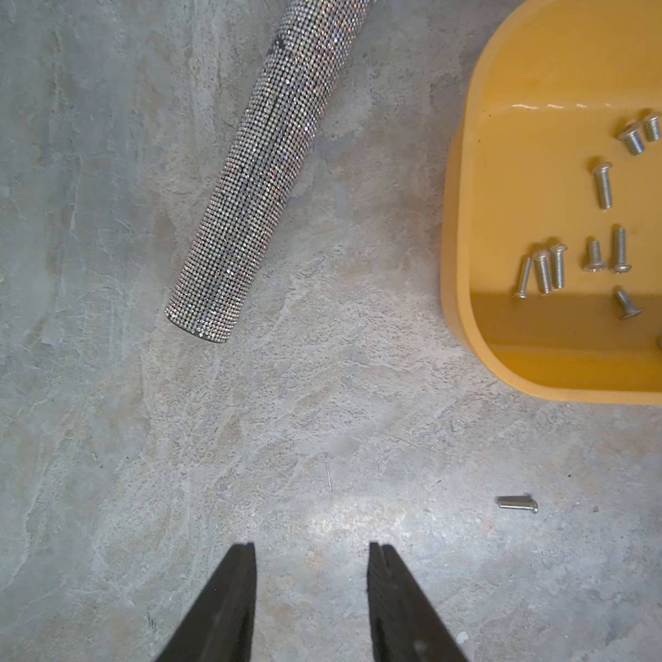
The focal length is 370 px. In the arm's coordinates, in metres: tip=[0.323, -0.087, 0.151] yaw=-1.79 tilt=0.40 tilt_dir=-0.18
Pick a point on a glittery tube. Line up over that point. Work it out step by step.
Glittery tube: pixel (319, 28)
Spot straight below the gripper: (320, 413)
Error right in the picture ≈ 0.001 m
Error up in the picture ≈ 0.187 m
Picture right, in the arm's axes = (cos(yaw), sin(yaw)) = (cos(-1.79), sin(-1.79)) = (-0.217, -0.976)
Picture up, in the arm's axes = (-sin(yaw), cos(yaw)) = (0.976, -0.217)
Move = error right · picture right + error up · picture up = 0.001 · (-0.217, -0.976) + 0.187 · (0.976, -0.217) = (0.182, -0.042) m
Goal = tip + move = (0.323, -0.087) + (0.182, -0.042) = (0.505, -0.129) m
Length of the move = √(0.182² + (-0.042)²) = 0.187 m
Lined up to begin with (within 0.02 m)? 0.187 ≥ 0.02, so no
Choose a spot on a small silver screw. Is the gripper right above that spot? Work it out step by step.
Small silver screw: pixel (620, 267)
Spot straight below the gripper: (320, 413)
Error right in the picture ≈ 0.171 m
Error up in the picture ≈ 0.082 m
Picture right, in the arm's axes = (cos(yaw), sin(yaw)) = (cos(-1.79), sin(-1.79)) = (-0.217, -0.976)
Picture up, in the arm's axes = (-sin(yaw), cos(yaw)) = (0.976, -0.217)
Move = error right · picture right + error up · picture up = 0.171 · (-0.217, -0.976) + 0.082 · (0.976, -0.217) = (0.043, -0.185) m
Goal = tip + move = (0.323, -0.087) + (0.043, -0.185) = (0.366, -0.272) m
Length of the move = √(0.043² + (-0.185)²) = 0.190 m
Lined up (within 0.02 m)? 0.190 ≥ 0.02, so no
